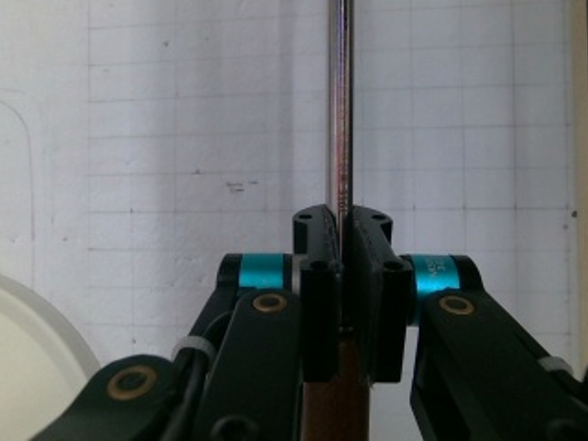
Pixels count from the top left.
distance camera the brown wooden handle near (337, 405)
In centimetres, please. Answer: 9.1 centimetres.
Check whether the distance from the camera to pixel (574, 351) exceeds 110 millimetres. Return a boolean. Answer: true
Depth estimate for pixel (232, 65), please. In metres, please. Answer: The depth is 0.201 metres.
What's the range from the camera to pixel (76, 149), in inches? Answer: 8.3 inches from the camera.
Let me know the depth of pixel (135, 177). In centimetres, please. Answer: That's 20.6 centimetres.
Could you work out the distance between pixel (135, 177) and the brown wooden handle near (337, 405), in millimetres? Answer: About 160 millimetres apart.
